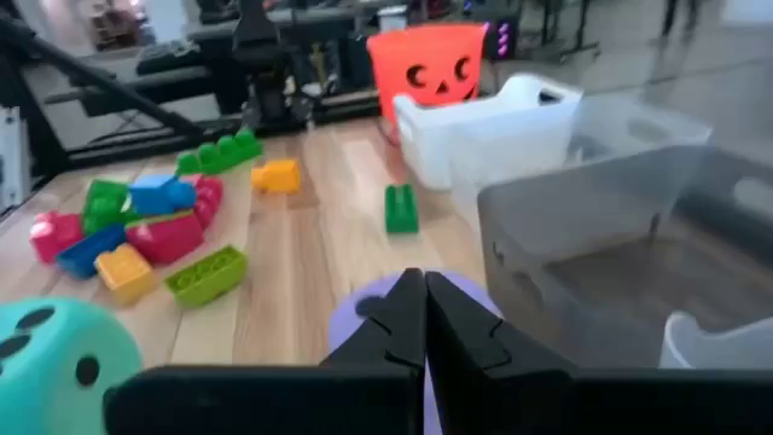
With a dark bar growing down from the image's top, would the die at (x=68, y=348) stay uncovered longer than the yellow brick at (x=125, y=270)? -> yes
Considering only the die at (x=68, y=348) and the yellow brick at (x=125, y=270), is the yellow brick at (x=125, y=270) in the background or the foreground? -> the background
If the yellow brick at (x=125, y=270) switched sides relative to the gripper, would it end up on the camera's left? -> no
Suppose the die at (x=68, y=348) and the yellow brick at (x=125, y=270) were shifted, keeping their distances from the camera, so it looked straight through both. Which would be at the back, the die at (x=68, y=348) or the yellow brick at (x=125, y=270)? -> the yellow brick
Turn the image a quarter turn counterclockwise. Which of the yellow brick at (x=125, y=270) or the die at (x=68, y=348) would then be further right? -> the die
